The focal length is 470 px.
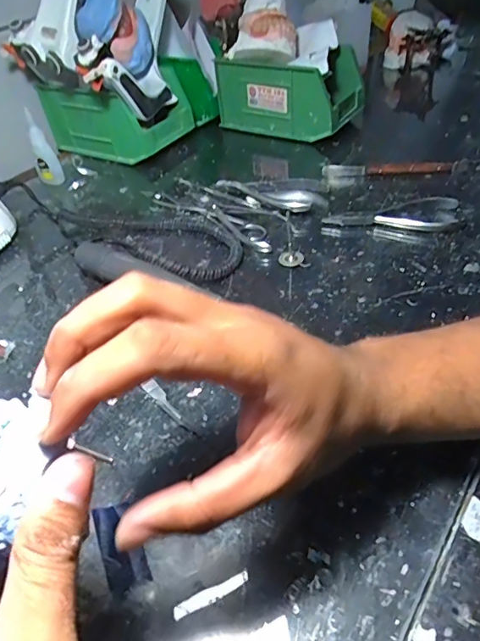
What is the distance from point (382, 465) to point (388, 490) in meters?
0.015

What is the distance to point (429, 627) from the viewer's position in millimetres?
212

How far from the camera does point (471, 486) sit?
10.10 inches

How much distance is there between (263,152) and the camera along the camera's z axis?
638mm

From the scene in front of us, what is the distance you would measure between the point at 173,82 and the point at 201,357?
0.535 metres

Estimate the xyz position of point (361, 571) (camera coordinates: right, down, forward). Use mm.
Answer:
(59, 122, 230)

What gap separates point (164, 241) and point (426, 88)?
56.7cm

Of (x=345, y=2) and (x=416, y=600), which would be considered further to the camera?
(x=345, y=2)

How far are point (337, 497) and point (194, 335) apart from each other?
14.8 cm

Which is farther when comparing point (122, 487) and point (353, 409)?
point (122, 487)

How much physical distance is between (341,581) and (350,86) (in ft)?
1.893

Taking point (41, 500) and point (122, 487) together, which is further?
point (122, 487)

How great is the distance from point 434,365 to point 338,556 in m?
0.106

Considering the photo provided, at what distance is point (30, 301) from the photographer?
1.349 ft

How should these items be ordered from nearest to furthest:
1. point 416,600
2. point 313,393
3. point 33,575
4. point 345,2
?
point 33,575 → point 313,393 → point 416,600 → point 345,2

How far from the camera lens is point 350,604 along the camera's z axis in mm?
220

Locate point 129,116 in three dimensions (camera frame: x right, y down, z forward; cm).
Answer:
(-12.7, -23.3, 54.3)

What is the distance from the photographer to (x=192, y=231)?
0.465 metres

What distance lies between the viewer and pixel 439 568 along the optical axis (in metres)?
0.230

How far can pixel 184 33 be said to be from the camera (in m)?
0.634

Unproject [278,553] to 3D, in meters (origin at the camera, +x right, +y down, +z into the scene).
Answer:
(0.020, 0.119, 0.242)

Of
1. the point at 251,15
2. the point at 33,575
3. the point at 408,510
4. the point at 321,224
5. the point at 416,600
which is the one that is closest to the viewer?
the point at 33,575

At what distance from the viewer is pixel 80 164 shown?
58.0 centimetres
